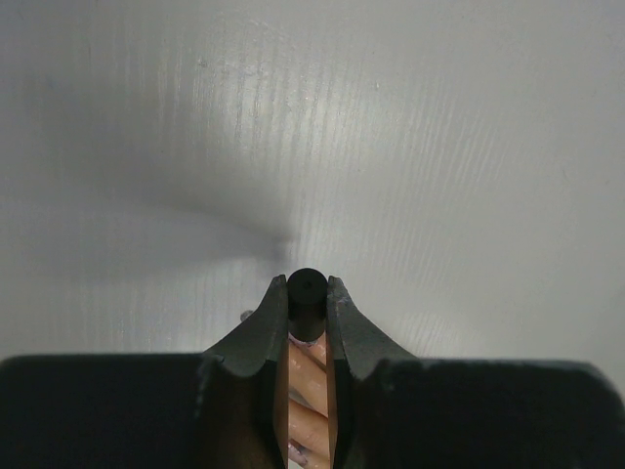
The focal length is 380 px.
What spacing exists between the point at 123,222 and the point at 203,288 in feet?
0.137

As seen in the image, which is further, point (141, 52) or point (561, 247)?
point (561, 247)

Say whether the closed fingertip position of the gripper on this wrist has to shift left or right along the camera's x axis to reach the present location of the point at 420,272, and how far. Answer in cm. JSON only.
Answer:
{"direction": "right", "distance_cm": 5.7}

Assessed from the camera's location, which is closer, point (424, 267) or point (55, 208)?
point (55, 208)

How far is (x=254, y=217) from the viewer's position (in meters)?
0.156

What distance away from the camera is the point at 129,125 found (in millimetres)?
128

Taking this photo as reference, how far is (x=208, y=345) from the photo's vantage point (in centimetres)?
17.4

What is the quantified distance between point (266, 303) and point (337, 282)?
3.2cm

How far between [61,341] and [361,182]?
0.138 metres

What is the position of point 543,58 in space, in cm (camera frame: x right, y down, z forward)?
(10.3, -8.2, 17.1)

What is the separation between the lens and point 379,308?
200 millimetres

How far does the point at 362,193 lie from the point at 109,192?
3.93 inches

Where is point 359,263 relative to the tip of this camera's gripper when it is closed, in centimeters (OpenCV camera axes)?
(2.3, -0.6, 3.4)

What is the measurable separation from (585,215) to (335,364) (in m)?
0.222

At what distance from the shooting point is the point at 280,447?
8.2cm

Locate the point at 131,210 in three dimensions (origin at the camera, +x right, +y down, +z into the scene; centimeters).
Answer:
(-6.7, -1.1, 13.9)

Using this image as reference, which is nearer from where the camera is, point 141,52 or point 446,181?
point 141,52

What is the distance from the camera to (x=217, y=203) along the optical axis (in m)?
0.149

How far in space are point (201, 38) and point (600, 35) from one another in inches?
7.09

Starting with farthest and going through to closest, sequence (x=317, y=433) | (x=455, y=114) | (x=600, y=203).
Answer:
(x=600, y=203), (x=317, y=433), (x=455, y=114)

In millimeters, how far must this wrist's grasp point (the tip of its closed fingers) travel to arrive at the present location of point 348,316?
49

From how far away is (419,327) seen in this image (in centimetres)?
21.7

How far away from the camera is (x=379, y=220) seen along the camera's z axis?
177mm

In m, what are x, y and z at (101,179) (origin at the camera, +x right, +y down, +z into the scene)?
(-0.074, -0.021, 0.132)

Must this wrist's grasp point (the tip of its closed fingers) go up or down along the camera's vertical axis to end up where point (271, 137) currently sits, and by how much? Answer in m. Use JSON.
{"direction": "up", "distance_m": 0.056}

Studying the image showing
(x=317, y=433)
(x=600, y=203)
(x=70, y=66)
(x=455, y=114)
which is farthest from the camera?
(x=600, y=203)

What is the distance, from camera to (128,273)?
14.8 cm
